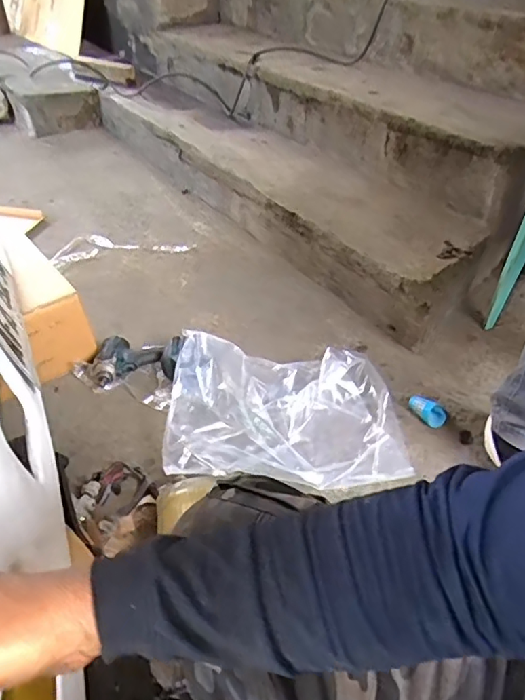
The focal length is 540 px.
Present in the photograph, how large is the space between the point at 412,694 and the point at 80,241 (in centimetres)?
165.0

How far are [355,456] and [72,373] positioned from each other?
2.220 ft

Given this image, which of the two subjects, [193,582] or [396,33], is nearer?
[193,582]

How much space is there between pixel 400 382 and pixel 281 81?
1277 mm

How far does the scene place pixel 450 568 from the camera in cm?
31.7

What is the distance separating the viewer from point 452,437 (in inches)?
43.07

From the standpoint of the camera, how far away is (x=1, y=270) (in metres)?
1.002

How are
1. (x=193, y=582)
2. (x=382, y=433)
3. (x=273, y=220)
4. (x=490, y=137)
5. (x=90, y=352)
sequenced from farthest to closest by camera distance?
1. (x=273, y=220)
2. (x=490, y=137)
3. (x=90, y=352)
4. (x=382, y=433)
5. (x=193, y=582)

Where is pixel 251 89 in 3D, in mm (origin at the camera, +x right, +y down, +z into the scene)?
(-44, -1014, 2096)

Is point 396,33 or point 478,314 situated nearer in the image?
point 478,314

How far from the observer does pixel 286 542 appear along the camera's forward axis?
337mm

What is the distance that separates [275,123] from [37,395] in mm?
1621

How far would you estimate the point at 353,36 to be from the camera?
204.2 centimetres

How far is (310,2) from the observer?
219.9 centimetres

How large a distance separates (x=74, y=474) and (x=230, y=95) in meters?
1.803

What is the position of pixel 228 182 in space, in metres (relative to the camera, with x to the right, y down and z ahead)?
(-0.114, -0.559, 1.796)

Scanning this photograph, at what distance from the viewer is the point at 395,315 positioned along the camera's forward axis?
1292 millimetres

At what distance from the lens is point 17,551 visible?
1.703 ft

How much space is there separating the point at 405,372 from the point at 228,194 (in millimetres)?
926

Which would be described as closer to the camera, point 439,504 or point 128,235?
point 439,504

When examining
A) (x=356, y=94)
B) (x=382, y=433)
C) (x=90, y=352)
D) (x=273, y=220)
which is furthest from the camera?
(x=356, y=94)

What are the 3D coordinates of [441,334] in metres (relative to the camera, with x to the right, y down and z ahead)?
(0.435, -0.039, 1.309)

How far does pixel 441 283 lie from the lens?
4.280 ft
